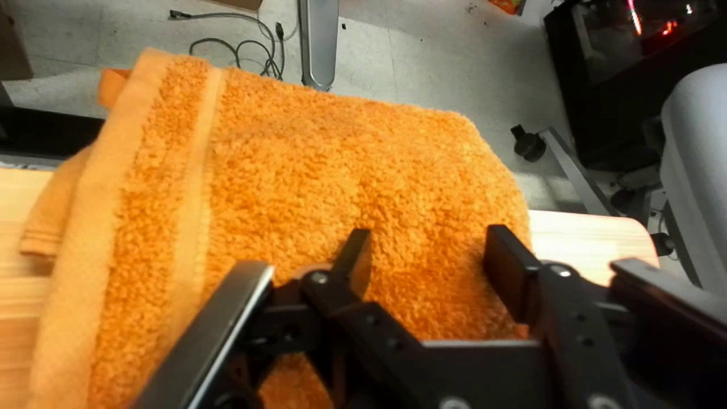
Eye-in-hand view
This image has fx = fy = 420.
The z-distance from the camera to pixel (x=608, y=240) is 26.0 cm.
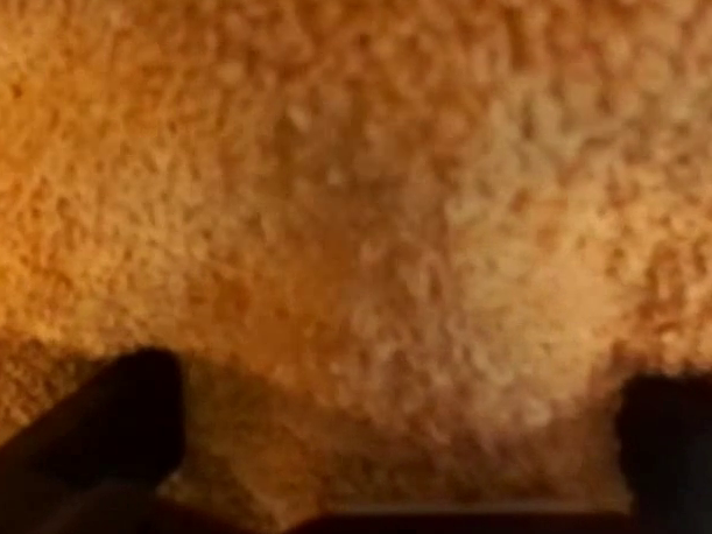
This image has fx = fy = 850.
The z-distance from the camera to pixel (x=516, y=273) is 12.3 cm.
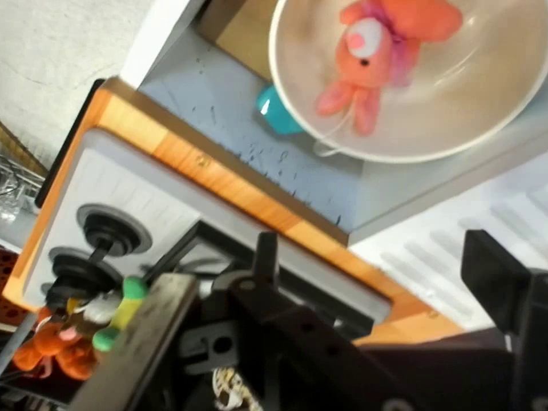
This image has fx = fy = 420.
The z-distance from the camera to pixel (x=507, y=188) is 19.0 cm.
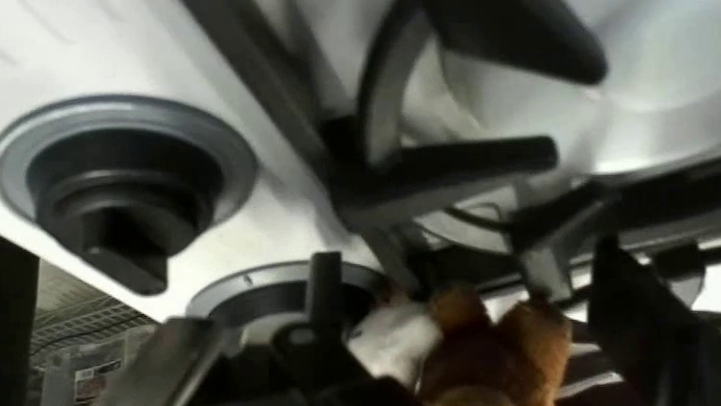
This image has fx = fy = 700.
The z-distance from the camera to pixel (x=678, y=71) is 12.5 cm.
